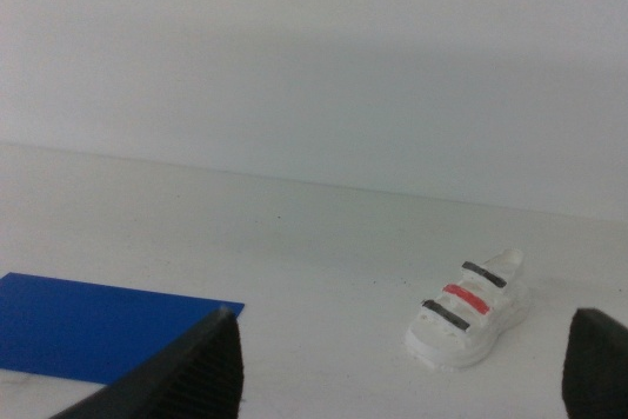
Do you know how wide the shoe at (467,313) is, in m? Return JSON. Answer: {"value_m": 0.054}
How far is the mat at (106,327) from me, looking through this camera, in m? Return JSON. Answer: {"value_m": 0.392}
